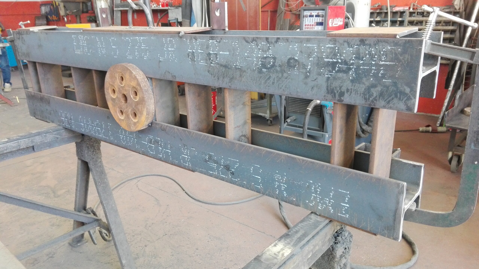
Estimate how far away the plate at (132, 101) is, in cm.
122.1
